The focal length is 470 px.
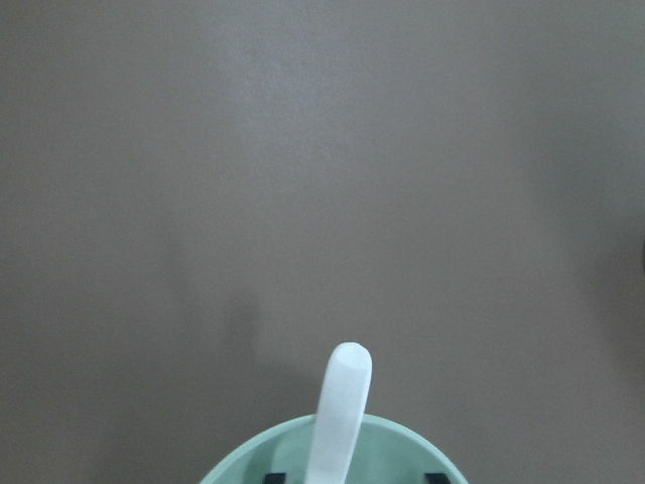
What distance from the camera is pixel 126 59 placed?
260mm

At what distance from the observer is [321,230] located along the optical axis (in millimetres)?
261

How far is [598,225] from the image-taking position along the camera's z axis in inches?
12.14

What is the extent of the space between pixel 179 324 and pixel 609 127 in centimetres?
31.9

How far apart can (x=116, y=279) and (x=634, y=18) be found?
16.91 inches

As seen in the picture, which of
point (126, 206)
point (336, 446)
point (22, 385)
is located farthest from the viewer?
point (126, 206)

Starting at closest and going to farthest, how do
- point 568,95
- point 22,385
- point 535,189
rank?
point 22,385, point 535,189, point 568,95

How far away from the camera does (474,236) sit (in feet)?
0.929

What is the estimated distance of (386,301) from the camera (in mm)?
258

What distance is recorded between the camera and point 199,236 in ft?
0.799

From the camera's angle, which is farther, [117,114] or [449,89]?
[449,89]

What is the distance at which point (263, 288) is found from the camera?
0.801 feet

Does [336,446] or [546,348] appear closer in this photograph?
[336,446]

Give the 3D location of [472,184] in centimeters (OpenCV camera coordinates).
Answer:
(9.3, -3.8, 29.3)

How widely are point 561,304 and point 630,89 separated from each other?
188 mm

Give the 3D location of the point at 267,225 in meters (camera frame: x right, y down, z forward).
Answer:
(-0.030, -0.011, 0.254)

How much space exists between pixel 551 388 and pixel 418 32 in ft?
0.786

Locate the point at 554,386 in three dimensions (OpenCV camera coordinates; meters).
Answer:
(0.133, 0.082, 0.269)

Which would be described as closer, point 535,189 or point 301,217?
point 301,217

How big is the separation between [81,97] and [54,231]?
7.5 cm

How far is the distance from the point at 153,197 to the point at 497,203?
20.3 centimetres

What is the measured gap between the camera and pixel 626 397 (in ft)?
0.913

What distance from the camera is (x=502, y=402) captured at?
25.9 centimetres
